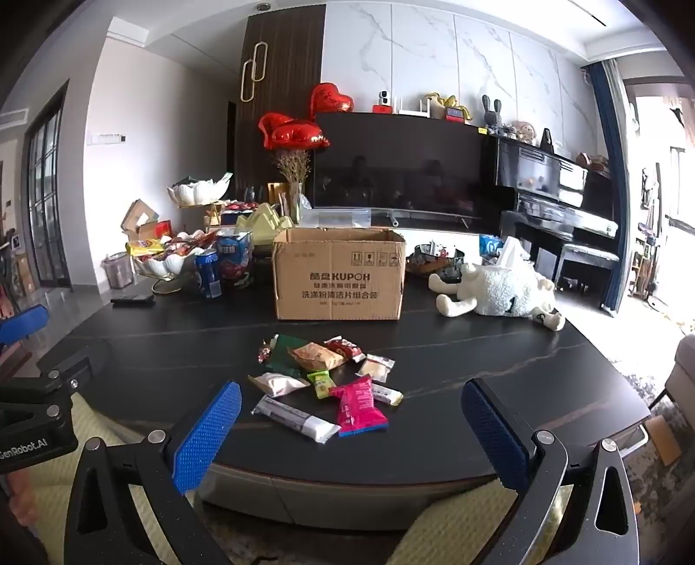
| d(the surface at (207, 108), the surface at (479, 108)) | 10.8 ft. |
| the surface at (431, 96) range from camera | 4.8 ft. |
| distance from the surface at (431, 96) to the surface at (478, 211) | 3.1 ft. |
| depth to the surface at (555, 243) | 4.6 ft. |
